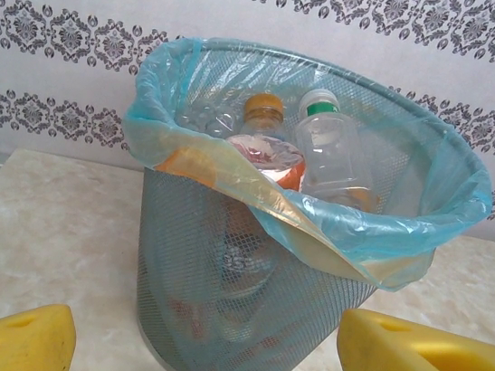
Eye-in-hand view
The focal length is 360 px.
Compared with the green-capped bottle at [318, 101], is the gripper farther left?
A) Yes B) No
A)
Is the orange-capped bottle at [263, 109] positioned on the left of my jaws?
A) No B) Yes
A)
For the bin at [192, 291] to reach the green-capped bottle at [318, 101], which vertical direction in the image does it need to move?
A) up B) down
A)
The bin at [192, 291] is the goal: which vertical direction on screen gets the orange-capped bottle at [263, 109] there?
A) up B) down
B)
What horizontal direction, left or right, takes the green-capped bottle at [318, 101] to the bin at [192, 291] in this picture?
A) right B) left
B)
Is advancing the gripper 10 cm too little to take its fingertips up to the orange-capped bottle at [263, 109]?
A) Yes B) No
A)
